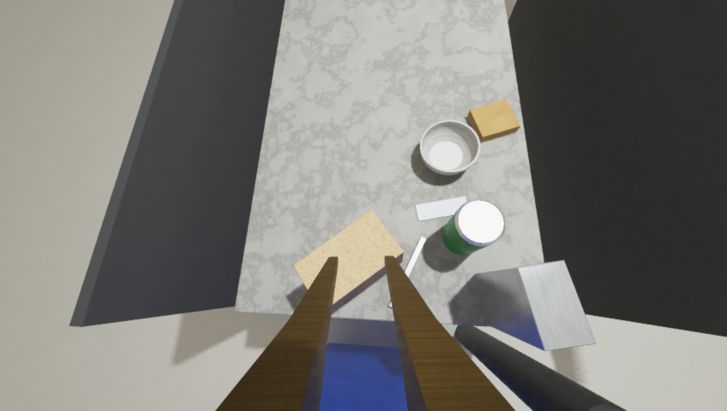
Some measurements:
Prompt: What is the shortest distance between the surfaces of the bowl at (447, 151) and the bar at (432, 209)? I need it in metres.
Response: 0.044

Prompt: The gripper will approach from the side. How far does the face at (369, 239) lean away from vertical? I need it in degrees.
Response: 90

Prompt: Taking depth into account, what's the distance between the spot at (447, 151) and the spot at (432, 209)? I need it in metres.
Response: 0.122

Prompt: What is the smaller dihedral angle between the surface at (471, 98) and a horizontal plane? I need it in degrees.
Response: 0

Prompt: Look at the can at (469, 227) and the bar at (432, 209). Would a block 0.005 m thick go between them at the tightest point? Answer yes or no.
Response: Yes.

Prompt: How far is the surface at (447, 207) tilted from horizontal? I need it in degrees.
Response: 0

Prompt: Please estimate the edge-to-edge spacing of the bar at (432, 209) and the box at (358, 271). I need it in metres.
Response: 0.071

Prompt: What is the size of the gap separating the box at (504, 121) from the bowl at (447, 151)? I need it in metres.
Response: 0.023

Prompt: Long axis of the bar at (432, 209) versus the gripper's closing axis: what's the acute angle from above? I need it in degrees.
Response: 8

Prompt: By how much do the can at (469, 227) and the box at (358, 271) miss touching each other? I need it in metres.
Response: 0.081

